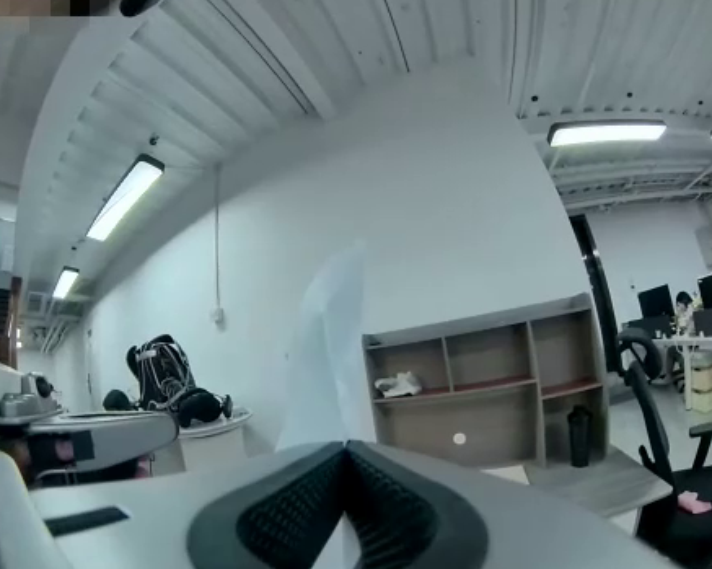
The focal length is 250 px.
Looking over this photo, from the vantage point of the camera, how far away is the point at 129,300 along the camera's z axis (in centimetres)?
219.4

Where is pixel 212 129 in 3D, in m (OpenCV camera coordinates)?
(-1.040, -1.186, 1.567)

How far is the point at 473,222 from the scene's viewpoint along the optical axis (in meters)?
1.039

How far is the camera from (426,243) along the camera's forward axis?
3.609ft

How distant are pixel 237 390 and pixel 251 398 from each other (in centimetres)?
13.4

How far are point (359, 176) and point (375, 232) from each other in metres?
0.352

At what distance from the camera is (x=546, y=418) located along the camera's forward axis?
0.729 meters

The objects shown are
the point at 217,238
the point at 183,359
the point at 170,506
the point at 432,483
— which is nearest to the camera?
the point at 170,506

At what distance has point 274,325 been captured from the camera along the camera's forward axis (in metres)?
1.325

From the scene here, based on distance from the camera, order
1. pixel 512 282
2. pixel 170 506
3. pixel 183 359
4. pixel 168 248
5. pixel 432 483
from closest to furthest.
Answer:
pixel 170 506
pixel 432 483
pixel 512 282
pixel 183 359
pixel 168 248

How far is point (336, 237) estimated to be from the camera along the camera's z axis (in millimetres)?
1283

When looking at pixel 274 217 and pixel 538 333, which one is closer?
pixel 538 333

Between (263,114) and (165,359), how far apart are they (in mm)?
1725

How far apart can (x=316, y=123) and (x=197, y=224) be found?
1.207 m

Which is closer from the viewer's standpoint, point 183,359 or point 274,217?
point 183,359

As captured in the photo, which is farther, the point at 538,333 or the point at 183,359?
the point at 183,359

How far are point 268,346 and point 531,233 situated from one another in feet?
4.675

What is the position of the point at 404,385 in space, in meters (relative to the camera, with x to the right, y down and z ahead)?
(0.189, 0.380, 0.874)

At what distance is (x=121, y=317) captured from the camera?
7.373 feet

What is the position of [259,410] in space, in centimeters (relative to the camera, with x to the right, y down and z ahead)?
(-56.4, 71.9, 125.4)

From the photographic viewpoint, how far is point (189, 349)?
1.584 meters

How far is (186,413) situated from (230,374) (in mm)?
576

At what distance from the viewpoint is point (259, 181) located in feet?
5.291
